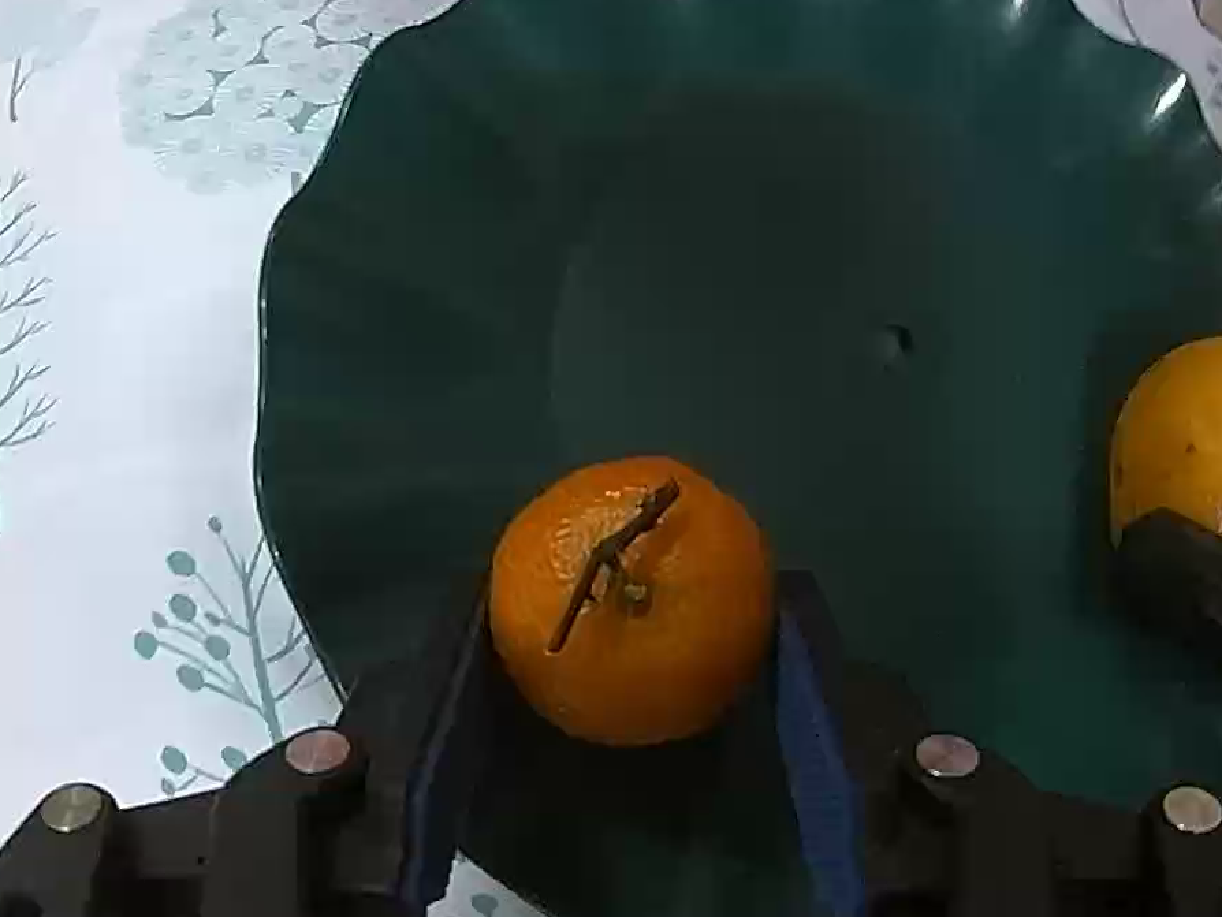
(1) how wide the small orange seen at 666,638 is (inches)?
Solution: 1.5 inches
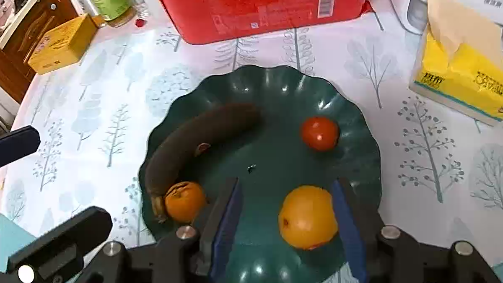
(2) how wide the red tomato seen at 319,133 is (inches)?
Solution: 1.4 inches
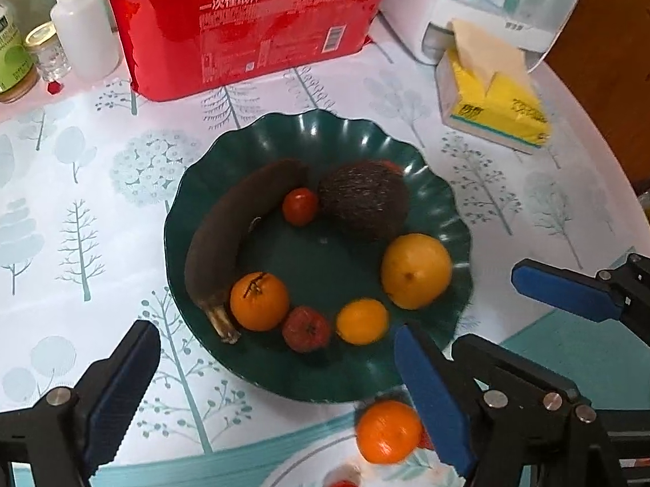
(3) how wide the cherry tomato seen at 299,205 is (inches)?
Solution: 1.0 inches
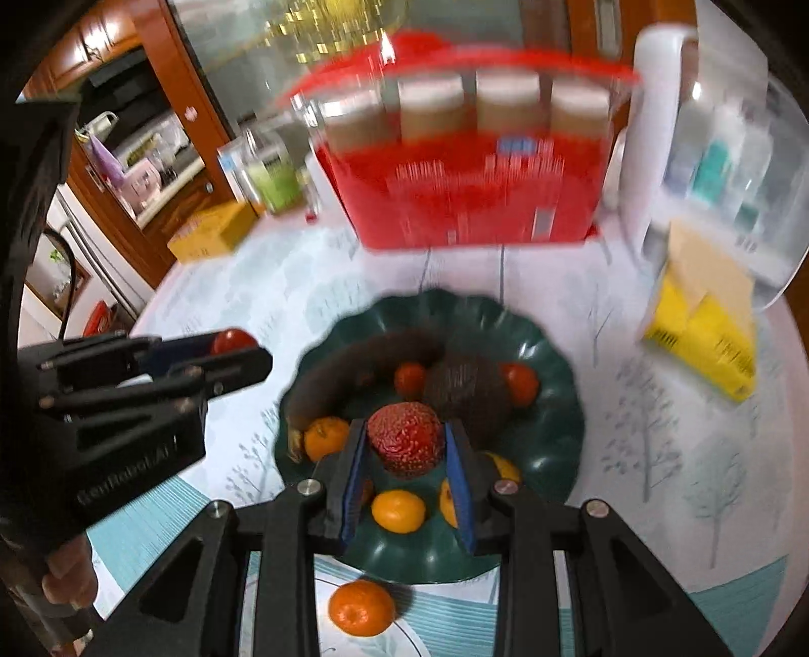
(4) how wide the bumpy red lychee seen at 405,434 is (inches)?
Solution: 1.0 inches
